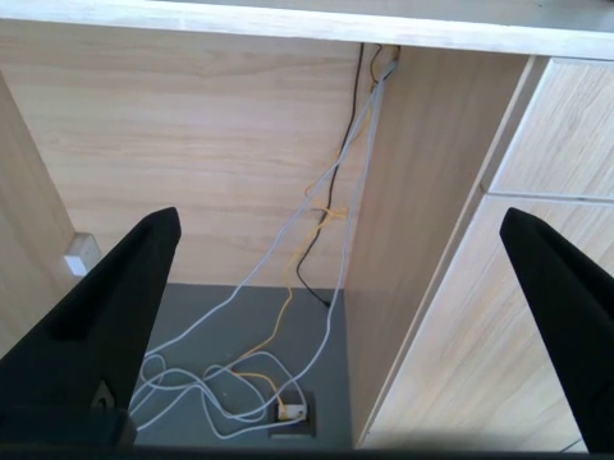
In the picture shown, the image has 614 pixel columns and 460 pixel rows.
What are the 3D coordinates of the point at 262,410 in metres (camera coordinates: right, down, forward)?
(-0.110, 0.456, 1.057)

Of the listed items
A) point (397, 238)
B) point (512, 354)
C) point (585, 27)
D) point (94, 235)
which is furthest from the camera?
point (94, 235)

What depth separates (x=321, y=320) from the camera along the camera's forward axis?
1211 mm

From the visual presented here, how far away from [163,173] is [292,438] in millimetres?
714

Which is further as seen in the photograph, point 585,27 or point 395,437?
point 395,437

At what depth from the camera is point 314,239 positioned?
3.753 ft

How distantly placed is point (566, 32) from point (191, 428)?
42.46 inches

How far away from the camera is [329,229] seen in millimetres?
1107

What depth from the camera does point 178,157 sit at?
0.974 m

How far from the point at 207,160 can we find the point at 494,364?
0.716 m

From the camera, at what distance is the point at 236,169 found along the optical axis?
993mm

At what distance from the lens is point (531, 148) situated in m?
0.342

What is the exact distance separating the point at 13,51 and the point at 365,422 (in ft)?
3.296

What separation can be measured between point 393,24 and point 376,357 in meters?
0.651

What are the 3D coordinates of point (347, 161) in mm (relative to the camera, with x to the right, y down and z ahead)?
(92, -152, 956)

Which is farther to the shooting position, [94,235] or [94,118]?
[94,235]

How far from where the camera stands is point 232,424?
3.401 ft

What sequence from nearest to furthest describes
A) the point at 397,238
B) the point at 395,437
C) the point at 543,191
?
1. the point at 543,191
2. the point at 397,238
3. the point at 395,437

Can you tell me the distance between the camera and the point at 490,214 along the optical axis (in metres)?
0.405

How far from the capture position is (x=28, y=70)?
839mm

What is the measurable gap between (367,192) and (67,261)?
0.780 metres

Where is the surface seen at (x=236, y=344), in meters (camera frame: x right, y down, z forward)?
(-0.194, 0.316, 1.162)

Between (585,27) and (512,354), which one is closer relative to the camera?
(585,27)
